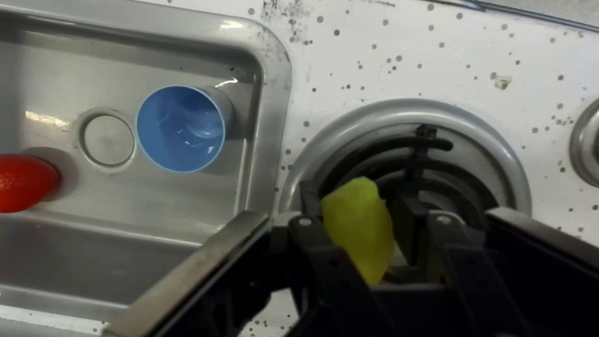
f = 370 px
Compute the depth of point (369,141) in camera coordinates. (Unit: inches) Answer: 7.2 in
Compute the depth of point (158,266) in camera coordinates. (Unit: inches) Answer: 9.5 in
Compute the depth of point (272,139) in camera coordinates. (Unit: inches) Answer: 7.6 in
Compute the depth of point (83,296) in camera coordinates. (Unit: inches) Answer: 8.4 in
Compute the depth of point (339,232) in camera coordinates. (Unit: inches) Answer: 5.8 in
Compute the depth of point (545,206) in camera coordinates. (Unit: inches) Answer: 7.7 in
